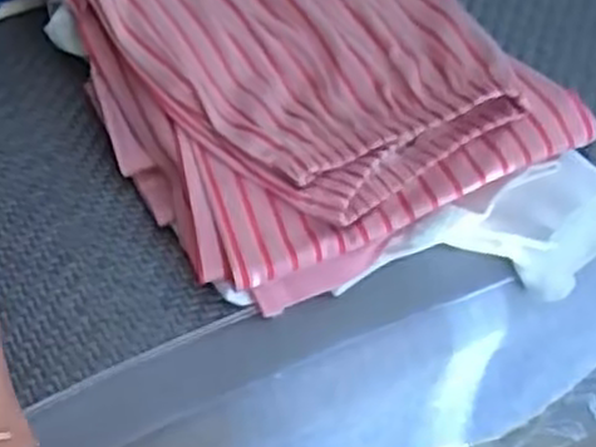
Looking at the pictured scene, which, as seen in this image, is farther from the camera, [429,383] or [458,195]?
[429,383]

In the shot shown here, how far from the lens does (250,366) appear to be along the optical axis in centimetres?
48.1

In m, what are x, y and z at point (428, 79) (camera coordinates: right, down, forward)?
(0.077, -0.087, 0.550)

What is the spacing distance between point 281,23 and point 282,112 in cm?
6.1

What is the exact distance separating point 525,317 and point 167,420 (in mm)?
233

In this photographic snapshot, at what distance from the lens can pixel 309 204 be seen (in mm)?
487

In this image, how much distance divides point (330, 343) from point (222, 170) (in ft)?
0.378

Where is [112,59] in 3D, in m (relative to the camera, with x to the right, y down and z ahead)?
(-0.119, -0.105, 0.551)

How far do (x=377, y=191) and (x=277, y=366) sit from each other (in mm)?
111

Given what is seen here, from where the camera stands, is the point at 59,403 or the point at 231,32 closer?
the point at 59,403

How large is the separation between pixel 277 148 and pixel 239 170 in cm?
2.7

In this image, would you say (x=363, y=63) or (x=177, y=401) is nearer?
(x=177, y=401)

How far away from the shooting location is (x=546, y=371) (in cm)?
61.6

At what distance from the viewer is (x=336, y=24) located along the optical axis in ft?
1.814

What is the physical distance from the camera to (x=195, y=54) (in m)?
0.525

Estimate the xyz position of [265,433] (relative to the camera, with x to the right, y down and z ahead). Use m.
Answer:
(-0.019, 0.119, 0.500)

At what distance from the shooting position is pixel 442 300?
1.744 ft

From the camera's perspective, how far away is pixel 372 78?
1.757ft

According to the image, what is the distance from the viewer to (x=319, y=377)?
1.645 feet

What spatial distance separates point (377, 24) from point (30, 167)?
0.235 m

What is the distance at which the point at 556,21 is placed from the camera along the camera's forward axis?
698mm
